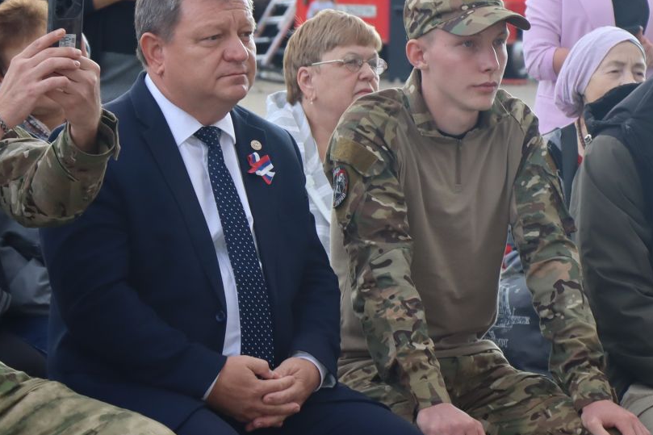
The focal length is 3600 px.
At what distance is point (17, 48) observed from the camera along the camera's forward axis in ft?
36.9

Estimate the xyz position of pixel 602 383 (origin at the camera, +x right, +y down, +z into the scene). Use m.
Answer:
(0.69, 0.42, 9.03)

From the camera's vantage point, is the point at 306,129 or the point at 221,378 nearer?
the point at 221,378

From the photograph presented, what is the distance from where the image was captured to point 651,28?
1336cm

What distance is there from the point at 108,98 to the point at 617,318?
229 inches

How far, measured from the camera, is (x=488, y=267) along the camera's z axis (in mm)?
9468

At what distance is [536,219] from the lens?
934cm

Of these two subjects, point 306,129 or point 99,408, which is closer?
point 99,408

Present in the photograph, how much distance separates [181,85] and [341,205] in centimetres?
69

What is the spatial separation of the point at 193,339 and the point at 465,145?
3.92 ft

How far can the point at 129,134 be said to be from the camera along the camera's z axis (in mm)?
8693

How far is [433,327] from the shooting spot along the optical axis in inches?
370

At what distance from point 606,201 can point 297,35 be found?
10.3ft

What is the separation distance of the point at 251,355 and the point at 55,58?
4.28ft

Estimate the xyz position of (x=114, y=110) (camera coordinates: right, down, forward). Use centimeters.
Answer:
(-52, -27, 888)

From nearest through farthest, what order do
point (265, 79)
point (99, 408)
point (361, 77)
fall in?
point (99, 408) < point (361, 77) < point (265, 79)

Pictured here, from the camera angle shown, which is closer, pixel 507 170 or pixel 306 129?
pixel 507 170

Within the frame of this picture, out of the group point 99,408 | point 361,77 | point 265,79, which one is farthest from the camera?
point 265,79

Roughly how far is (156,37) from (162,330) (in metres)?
0.84

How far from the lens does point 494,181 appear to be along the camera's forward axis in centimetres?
945

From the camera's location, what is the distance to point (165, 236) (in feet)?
28.2

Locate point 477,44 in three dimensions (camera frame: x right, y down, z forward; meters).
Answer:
(0.39, -0.45, 9.32)

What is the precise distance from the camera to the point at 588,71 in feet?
39.0
